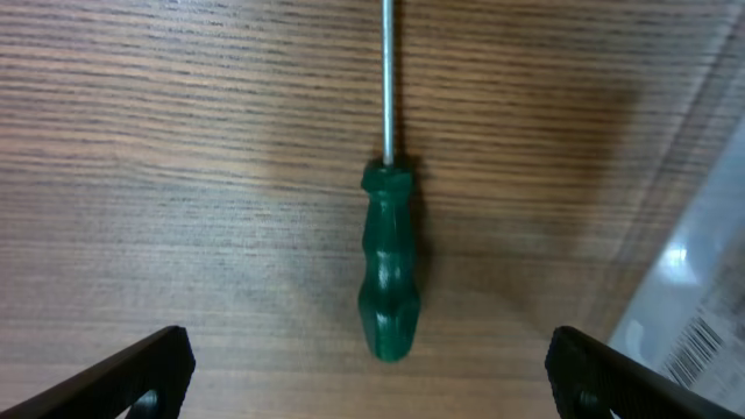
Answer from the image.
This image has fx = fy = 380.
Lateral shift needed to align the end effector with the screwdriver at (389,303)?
6 mm right to line up with the screwdriver at (389,303).
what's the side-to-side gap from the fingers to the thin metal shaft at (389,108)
Around 5 mm right.
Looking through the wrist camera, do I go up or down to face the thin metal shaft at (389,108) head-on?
Up, as the camera sees it.
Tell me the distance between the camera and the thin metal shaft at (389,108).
Roughly 104 mm from the viewpoint.
